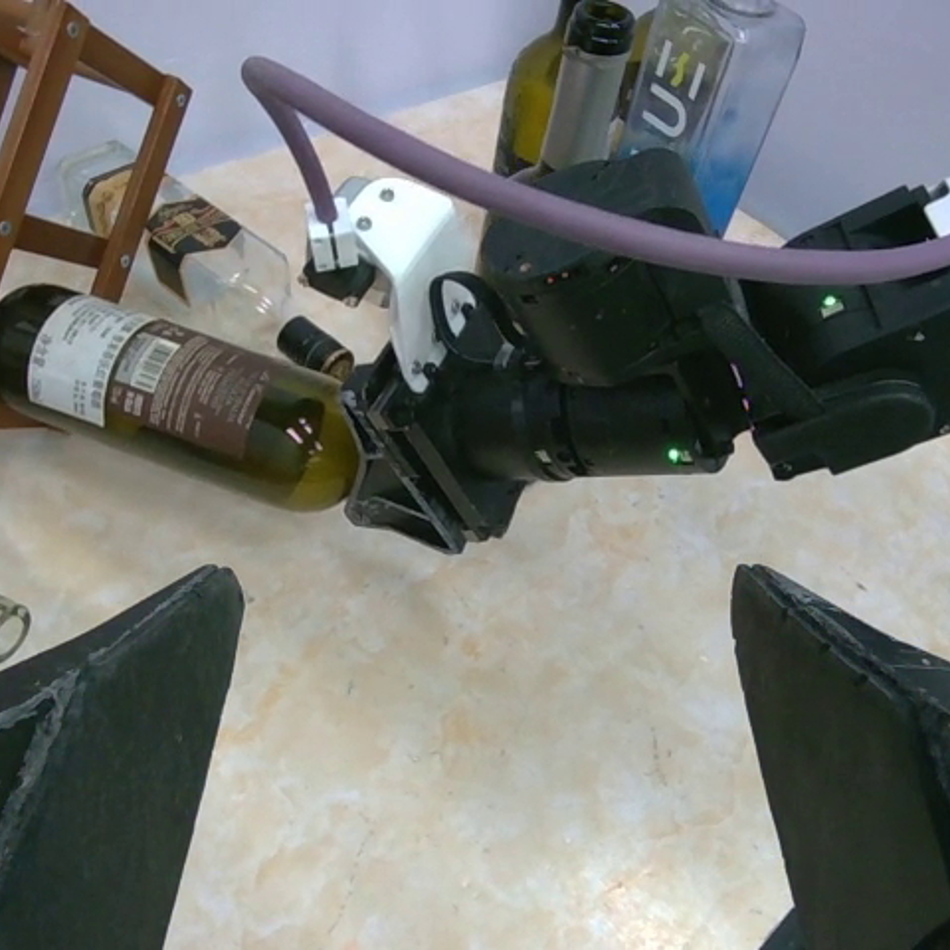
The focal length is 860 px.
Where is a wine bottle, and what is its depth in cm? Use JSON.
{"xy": [204, 406], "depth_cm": 42.0}
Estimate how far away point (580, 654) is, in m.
0.498
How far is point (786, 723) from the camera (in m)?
0.121
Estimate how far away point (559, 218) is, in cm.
20.3
